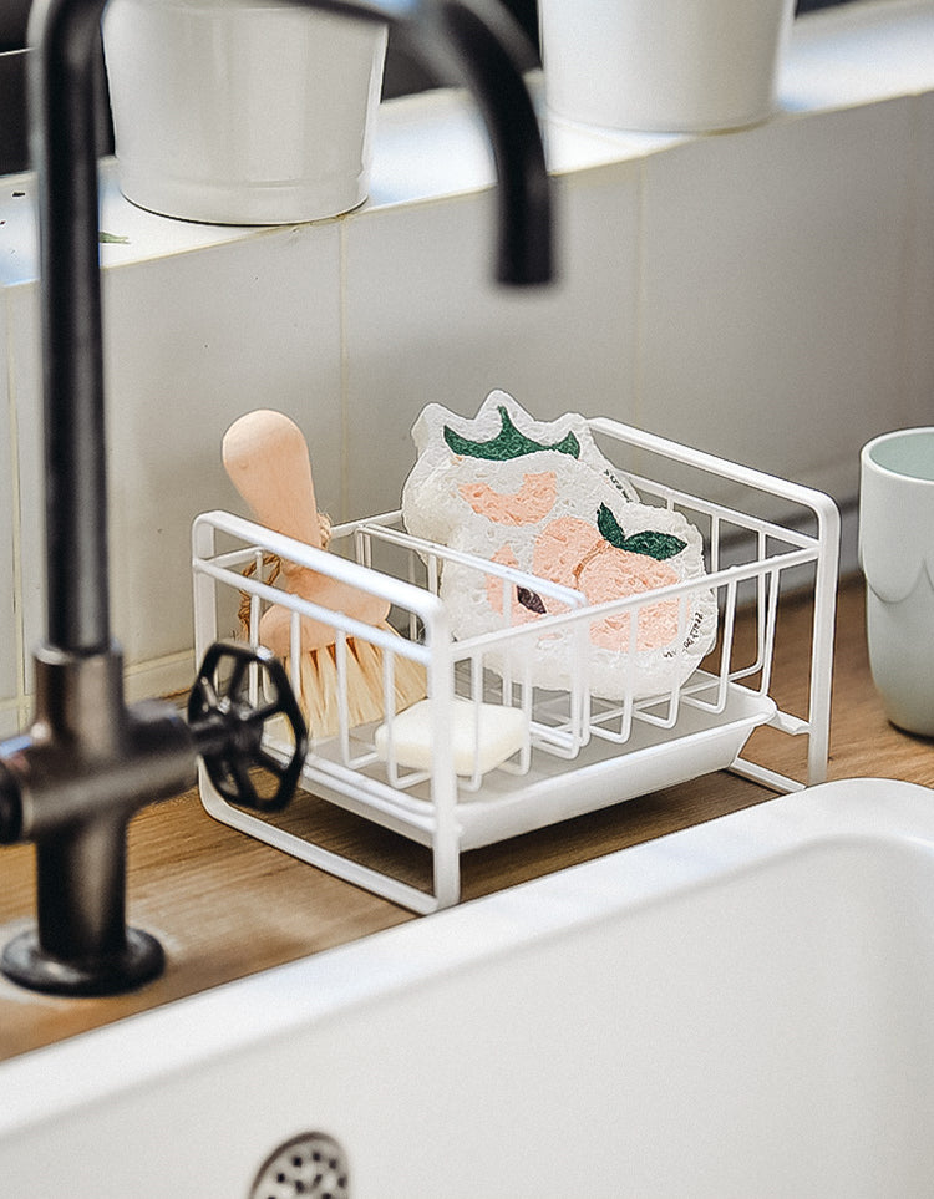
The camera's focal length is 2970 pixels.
<question>Which of these two is the bigger thing: the black valve handle wheel, the wooden brush handle at (294, 516)? Answer in a sentence.</question>
<answer>The wooden brush handle comes out bigger.</answer>
<question>I need the actual distance from the black valve handle wheel at (245, 725) to the white wire caddy at (482, 672), not the on-screen one. Answer in a sentence.</question>
<answer>I'd say 15.8 cm.</answer>
<question>How far away does the wooden brush handle at (294, 516) sit from the point where this was shot? Tell me briefly.</question>
<answer>102.0 cm or so.</answer>
<question>Depth-wise, which is further back, the black valve handle wheel or the white wire caddy? Tell me briefly.</question>
<answer>Probably the white wire caddy.</answer>
